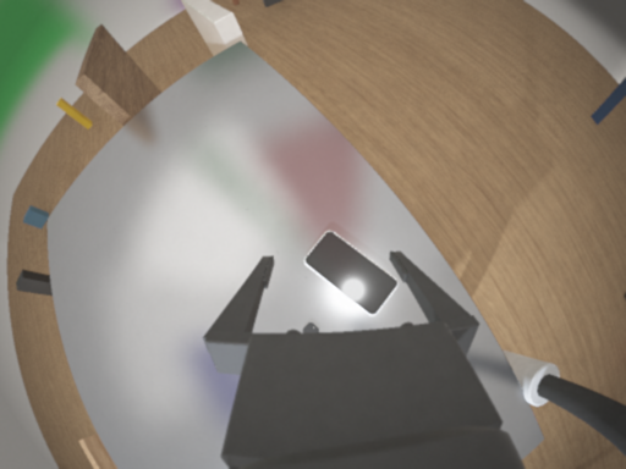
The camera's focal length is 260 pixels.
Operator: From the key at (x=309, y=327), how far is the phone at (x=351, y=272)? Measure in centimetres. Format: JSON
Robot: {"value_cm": 11.7}
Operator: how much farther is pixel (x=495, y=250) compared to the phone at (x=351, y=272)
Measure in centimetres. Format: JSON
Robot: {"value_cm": 65.0}
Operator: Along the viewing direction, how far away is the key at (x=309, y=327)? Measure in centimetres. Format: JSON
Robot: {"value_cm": 41.1}
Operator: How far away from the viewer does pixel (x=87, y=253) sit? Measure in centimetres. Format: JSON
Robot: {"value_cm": 55.3}
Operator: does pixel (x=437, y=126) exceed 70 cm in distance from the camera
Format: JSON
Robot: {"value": true}
